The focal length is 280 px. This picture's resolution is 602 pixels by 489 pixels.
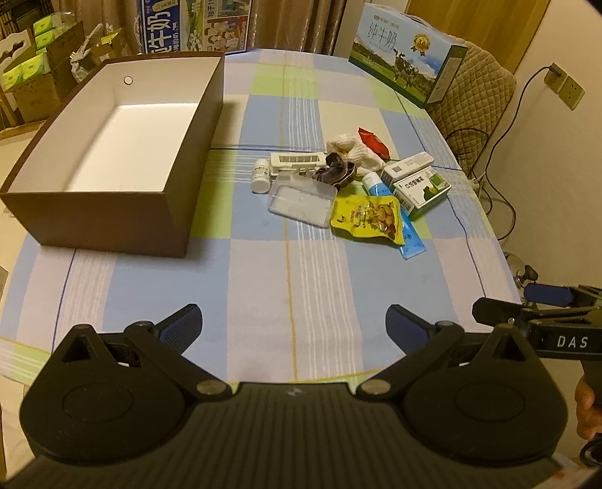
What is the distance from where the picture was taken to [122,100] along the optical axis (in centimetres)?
43.9

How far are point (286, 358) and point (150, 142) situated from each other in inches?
15.46

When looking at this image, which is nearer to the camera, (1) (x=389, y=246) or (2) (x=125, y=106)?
(1) (x=389, y=246)

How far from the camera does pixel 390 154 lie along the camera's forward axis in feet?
1.580

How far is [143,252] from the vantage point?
11.64 inches

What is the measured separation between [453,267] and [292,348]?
0.263m

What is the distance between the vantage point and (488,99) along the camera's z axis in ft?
2.357

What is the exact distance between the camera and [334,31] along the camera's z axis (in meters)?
1.242

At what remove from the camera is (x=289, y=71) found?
600mm

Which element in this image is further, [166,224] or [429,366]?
[166,224]

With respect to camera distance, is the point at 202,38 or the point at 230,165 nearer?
the point at 230,165

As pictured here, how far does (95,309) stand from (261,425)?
0.308 meters

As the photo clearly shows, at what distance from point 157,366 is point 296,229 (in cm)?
30.2

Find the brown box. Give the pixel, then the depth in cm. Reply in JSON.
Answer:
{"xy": [113, 211], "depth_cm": 22.9}

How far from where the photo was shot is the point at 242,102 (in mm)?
500

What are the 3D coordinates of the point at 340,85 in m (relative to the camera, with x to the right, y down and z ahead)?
(0.110, -0.366, 0.596)

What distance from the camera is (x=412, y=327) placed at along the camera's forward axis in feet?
0.347

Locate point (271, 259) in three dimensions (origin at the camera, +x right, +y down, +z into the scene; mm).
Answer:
(-28, 25, 332)
